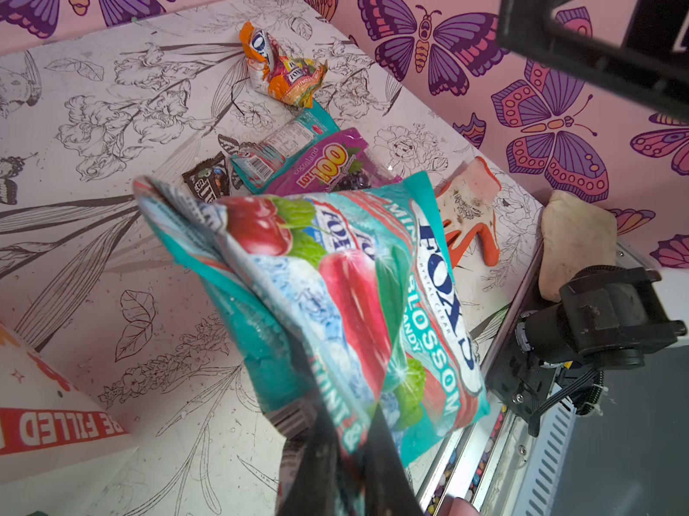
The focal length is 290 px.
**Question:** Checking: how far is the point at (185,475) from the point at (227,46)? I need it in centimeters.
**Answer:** 57.1

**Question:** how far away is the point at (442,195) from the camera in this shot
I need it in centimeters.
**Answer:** 43.3

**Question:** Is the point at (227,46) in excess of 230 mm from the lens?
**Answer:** Yes

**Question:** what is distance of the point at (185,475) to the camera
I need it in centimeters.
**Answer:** 26.0

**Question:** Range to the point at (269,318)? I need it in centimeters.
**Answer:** 8.2

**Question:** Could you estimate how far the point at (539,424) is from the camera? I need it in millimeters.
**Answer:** 346

